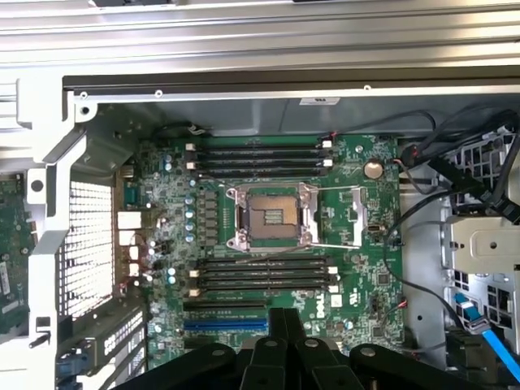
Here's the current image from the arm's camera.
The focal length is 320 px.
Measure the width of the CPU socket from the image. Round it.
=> approx. 9 centimetres
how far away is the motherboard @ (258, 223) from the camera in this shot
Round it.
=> approx. 36 centimetres
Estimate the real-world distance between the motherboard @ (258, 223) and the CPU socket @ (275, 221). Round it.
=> approx. 2 centimetres
